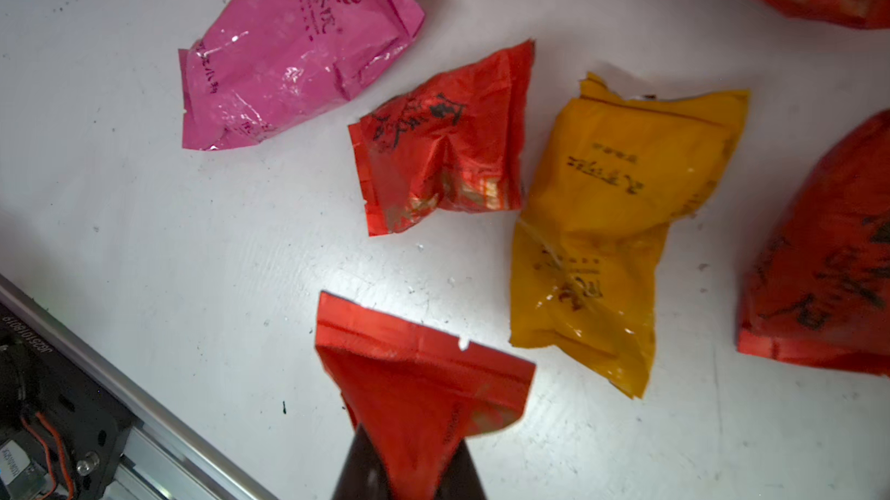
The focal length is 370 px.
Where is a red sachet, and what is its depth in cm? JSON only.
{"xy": [439, 144], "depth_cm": 13.8}
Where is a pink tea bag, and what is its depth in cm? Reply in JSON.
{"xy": [311, 30], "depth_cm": 16.1}
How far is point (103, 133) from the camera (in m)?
0.231
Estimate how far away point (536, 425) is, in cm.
17.8
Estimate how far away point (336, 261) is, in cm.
19.8
